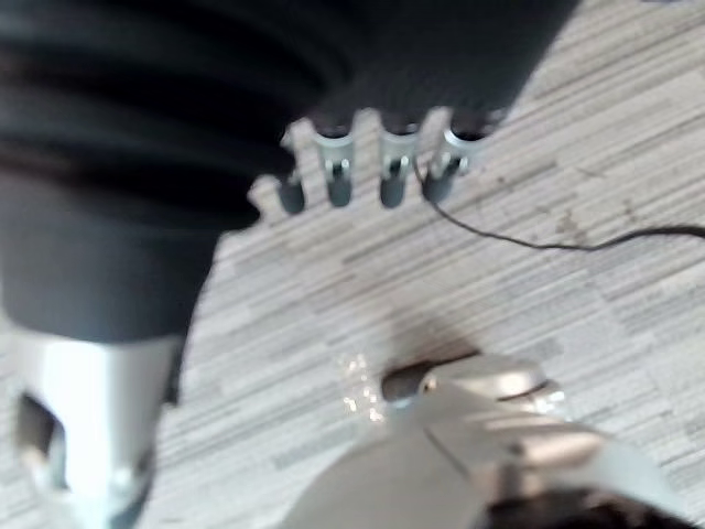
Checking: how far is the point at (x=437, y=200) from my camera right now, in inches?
7.2 in.

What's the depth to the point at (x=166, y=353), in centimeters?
11.1 cm.

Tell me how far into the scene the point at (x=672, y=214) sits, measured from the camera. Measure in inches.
19.7 in.

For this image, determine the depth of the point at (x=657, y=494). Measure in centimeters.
18.8 cm.

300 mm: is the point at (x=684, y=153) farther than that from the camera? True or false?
True.

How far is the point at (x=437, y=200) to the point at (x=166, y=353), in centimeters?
15.0 cm.

